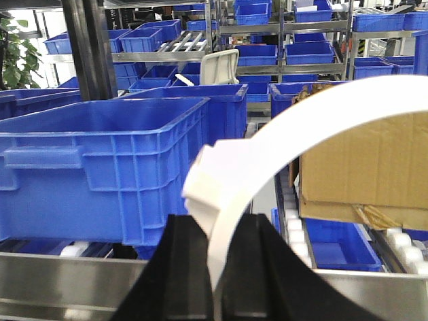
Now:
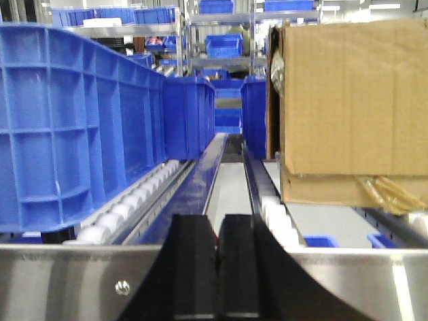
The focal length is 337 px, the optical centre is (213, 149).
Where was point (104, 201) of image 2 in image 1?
hidden
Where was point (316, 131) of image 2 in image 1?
[324, 174]
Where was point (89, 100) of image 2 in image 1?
[173, 157]
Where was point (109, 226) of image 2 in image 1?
hidden
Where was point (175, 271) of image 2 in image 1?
on the gripper
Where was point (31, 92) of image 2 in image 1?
[148, 167]
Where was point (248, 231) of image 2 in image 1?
on the gripper
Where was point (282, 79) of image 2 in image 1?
hidden
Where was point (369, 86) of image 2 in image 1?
[362, 145]
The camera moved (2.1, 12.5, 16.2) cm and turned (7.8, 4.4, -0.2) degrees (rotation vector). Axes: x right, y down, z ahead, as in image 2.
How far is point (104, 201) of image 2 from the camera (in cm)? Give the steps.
Match in image 1: hidden, so can't triangulate
Estimated depth ≈ 33.5 cm
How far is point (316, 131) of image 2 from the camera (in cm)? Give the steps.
Match in image 1: (324, 174)
Lens distortion: small
Corrected for the turn = (324, 174) rotated by (-7.8, -4.4, 0.2) degrees = (298, 220)
Parallax in y = 220 - 131 = 89 px
Pixels from centre = 220 - 149 = 71 px
Depth = (focal length · move down - pixels from centre · move ahead) / parallax = (337 · 12.5 - 71 · 16.2) / 89 = (4212.5 - 1150.2) / 89 = 3062.3 / 89 = 34.4 cm
